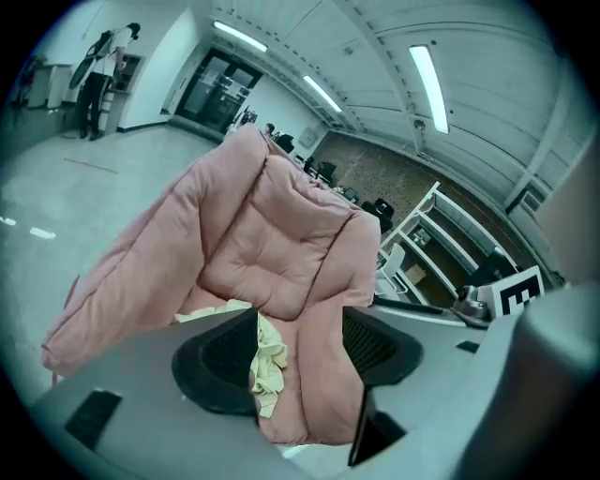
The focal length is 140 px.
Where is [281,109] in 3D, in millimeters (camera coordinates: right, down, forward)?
(-621, -4146, 3531)

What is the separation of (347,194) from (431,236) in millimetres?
1920

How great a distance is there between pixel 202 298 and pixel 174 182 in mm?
297

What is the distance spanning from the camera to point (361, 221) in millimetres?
517

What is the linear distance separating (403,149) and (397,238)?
6.965 feet

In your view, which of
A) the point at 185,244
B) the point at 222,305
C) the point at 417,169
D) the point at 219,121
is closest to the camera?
the point at 185,244

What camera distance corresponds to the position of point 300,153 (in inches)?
190.80

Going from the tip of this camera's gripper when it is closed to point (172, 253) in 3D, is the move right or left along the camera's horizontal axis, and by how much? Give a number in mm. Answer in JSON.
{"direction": "left", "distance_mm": 261}

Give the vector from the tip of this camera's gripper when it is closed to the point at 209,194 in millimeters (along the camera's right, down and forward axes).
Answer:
(-231, -163, 190)

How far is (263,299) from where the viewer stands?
1.420 ft

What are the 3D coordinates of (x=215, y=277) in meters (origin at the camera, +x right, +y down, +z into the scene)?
(-0.244, 0.107, 0.358)

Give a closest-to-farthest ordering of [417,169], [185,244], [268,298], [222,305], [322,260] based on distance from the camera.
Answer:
[185,244]
[222,305]
[268,298]
[322,260]
[417,169]

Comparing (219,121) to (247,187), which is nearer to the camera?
(247,187)

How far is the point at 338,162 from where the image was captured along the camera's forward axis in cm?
394.4

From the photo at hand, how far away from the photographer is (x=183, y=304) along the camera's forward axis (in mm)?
263

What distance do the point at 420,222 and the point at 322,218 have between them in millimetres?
2664

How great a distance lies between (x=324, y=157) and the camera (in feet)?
14.61

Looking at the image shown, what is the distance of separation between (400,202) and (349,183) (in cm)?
147.7

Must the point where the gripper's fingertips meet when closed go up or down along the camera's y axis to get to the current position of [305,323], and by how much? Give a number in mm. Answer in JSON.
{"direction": "down", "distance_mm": 215}

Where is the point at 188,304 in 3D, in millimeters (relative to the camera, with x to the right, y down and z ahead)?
(-278, 161, 278)

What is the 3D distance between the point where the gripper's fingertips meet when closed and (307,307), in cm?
39.6

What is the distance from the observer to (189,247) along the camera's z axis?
272 mm

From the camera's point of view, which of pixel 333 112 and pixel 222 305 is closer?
pixel 222 305

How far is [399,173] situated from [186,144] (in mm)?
5446

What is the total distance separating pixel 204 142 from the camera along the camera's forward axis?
313.1 centimetres

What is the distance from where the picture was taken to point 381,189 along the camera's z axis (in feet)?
9.32

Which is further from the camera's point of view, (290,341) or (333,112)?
(333,112)
